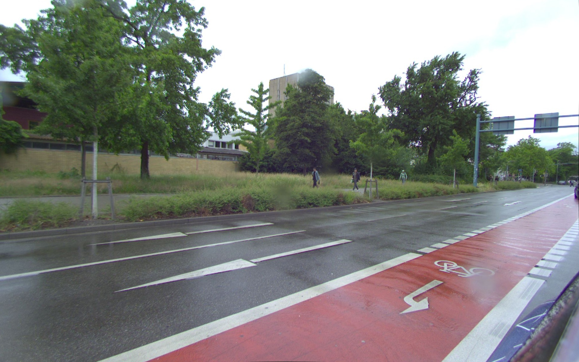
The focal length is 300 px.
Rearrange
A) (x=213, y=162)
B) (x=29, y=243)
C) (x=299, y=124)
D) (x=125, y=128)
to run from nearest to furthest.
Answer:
1. (x=29, y=243)
2. (x=125, y=128)
3. (x=299, y=124)
4. (x=213, y=162)

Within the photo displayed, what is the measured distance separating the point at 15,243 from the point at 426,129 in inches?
1704

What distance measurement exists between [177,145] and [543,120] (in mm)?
32740

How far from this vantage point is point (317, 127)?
109ft

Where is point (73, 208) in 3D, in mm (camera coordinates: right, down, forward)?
(-5899, 843, 8333)

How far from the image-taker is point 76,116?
7.44 metres

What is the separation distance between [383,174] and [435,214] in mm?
27351

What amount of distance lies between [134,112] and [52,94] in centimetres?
557

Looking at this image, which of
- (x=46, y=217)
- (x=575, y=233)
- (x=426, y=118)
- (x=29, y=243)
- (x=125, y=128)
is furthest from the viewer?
(x=426, y=118)

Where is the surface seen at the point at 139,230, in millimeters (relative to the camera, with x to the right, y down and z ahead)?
(-3839, 1353, 7871)

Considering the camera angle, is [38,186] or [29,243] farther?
[38,186]

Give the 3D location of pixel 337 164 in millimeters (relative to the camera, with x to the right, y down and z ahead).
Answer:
(6867, -1637, 39277)

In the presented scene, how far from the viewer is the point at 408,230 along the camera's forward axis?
8.46 metres

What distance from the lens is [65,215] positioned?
753cm

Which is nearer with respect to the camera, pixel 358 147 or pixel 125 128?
pixel 125 128

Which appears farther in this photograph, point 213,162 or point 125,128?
point 213,162

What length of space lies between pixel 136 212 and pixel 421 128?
40871 mm

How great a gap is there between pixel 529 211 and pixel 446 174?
105 ft

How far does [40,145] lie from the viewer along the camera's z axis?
22.3m

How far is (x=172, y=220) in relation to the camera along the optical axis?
8.79 meters

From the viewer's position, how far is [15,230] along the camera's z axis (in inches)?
272

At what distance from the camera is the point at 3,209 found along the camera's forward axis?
7.61 m

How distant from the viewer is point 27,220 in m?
7.34
